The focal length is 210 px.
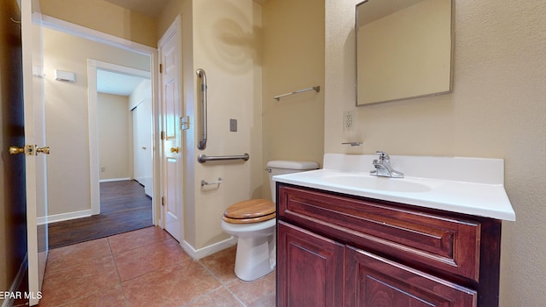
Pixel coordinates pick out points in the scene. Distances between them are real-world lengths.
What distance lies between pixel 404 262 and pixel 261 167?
156cm

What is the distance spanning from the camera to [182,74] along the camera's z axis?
5.97ft

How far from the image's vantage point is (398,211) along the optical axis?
0.64 metres

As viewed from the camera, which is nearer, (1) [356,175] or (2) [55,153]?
(1) [356,175]

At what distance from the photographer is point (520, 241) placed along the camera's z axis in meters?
0.79

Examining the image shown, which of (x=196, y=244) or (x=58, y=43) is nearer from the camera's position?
(x=196, y=244)

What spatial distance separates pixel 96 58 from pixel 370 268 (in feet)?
12.3

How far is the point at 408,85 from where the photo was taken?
3.41 ft

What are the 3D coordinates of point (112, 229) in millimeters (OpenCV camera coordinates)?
(-1756, 830, 2299)

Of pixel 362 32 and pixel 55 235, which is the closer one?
pixel 362 32

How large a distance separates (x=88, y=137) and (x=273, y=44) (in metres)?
2.63

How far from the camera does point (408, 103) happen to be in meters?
1.05

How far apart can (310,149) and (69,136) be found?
298cm

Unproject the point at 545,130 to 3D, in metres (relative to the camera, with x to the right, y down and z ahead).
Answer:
(0.96, -0.08, 0.75)

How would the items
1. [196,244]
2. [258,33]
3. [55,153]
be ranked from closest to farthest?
[196,244], [258,33], [55,153]

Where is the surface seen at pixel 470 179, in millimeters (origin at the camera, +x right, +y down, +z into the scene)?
(797, 104, 856)

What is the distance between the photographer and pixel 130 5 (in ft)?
6.65

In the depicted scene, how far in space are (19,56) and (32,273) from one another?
1.56 m

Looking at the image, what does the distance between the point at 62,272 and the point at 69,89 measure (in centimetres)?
224

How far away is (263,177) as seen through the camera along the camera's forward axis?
2.11 metres

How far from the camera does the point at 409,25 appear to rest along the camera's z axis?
1.03 metres

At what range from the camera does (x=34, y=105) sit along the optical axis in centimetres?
123

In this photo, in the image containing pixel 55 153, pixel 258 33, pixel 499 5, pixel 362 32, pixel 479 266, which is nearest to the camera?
pixel 479 266
